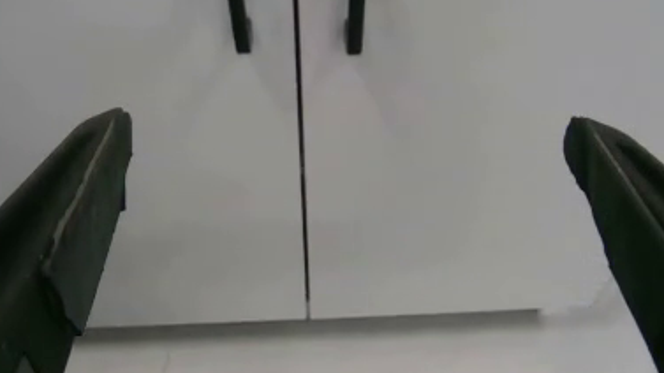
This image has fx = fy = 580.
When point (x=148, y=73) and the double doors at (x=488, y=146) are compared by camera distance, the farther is the double doors at (x=488, y=146).
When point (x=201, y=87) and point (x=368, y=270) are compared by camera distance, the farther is point (x=368, y=270).
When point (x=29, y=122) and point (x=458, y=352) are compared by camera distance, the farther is point (x=458, y=352).
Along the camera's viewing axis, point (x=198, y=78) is 16.8 in out.
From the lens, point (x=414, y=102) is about 17.7 in away.
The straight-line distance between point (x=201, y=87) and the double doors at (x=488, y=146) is 9.6 in.
